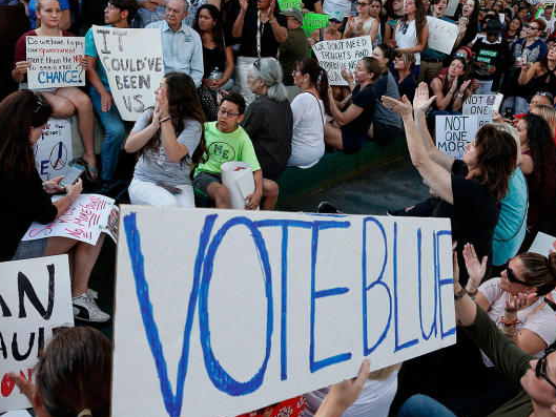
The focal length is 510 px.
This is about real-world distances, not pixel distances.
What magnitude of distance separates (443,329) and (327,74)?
17.1 ft

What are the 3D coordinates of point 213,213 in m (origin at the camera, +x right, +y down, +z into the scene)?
(-0.15, 0.01, 1.21)

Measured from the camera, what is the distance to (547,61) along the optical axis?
671 cm

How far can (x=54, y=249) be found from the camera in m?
3.23

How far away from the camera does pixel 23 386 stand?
2.00 meters

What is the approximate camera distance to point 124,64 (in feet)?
15.2

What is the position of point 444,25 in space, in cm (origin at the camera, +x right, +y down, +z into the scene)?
(260, -289, 803)

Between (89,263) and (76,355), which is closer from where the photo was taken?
(76,355)

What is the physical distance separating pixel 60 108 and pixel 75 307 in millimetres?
1943

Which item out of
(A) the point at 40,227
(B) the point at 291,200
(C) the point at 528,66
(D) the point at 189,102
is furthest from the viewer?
(C) the point at 528,66

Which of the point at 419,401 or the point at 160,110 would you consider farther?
the point at 160,110

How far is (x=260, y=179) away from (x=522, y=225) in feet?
6.87

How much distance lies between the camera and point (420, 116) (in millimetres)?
4052

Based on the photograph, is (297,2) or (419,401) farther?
(297,2)

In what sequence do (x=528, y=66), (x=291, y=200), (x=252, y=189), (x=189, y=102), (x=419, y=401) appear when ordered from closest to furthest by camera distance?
(x=419, y=401) → (x=189, y=102) → (x=252, y=189) → (x=291, y=200) → (x=528, y=66)

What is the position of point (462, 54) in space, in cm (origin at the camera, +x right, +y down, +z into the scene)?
(272, -230, 759)

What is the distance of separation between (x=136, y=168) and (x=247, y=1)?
10.6 feet

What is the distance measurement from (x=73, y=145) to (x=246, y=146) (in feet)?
5.53

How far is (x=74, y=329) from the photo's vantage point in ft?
5.73

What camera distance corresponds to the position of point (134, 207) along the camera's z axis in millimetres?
1037

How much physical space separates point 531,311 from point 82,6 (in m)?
5.17

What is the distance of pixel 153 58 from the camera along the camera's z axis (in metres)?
4.74

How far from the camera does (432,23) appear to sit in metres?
8.07
